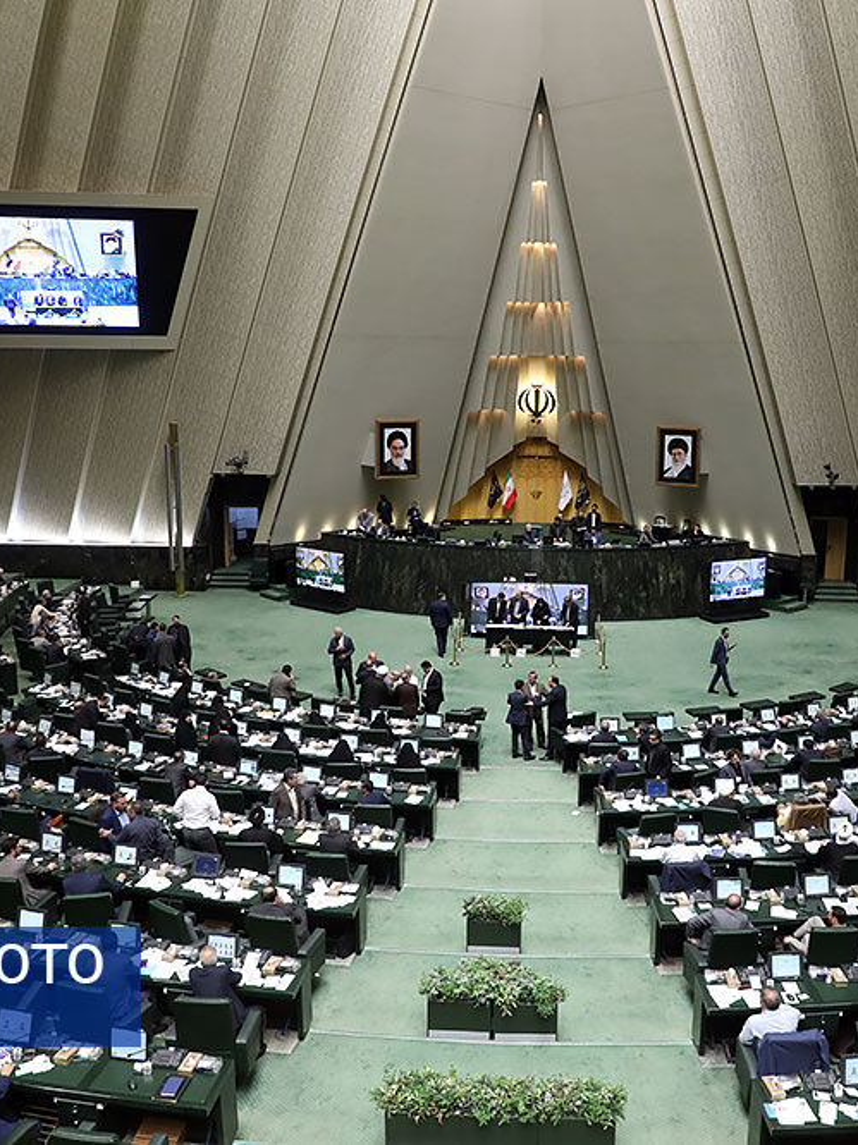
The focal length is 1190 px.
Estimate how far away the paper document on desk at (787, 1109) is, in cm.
834.4
